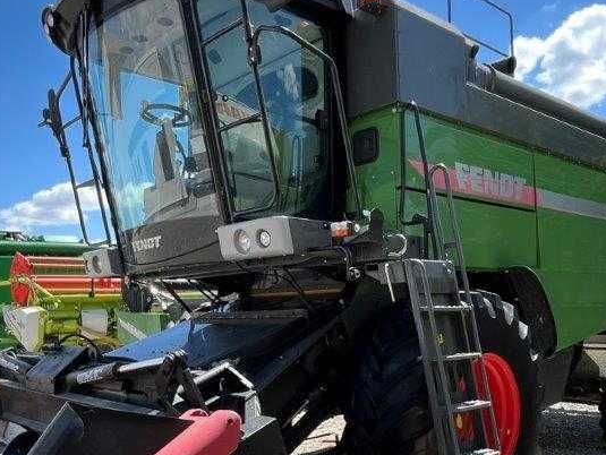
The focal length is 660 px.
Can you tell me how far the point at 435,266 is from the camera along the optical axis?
326cm

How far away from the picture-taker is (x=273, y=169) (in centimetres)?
316

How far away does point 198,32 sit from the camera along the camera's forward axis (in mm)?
3189

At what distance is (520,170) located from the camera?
15.0 ft

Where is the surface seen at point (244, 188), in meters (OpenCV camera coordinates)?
(-0.30, -0.19, 3.34)

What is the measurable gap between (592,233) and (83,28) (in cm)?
403

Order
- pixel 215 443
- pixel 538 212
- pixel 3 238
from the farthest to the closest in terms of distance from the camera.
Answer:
1. pixel 3 238
2. pixel 538 212
3. pixel 215 443

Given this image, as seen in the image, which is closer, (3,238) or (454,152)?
(454,152)

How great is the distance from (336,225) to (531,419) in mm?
1487

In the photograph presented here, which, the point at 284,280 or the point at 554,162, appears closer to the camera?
the point at 284,280

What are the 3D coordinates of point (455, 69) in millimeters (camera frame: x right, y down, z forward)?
(910, -932, 4122)

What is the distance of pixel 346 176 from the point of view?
12.5ft

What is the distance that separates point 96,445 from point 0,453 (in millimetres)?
1099

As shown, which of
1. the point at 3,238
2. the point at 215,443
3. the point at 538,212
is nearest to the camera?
the point at 215,443

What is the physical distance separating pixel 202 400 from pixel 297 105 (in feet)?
6.89

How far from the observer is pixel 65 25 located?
375cm

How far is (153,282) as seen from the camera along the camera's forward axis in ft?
14.5

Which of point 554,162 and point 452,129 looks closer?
point 452,129

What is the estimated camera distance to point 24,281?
10.3 metres

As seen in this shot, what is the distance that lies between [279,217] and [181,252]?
31.9 inches

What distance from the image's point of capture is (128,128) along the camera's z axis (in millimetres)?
3649

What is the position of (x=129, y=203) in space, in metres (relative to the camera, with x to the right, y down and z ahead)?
(-1.01, -0.14, 3.84)

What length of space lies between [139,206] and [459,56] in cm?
211
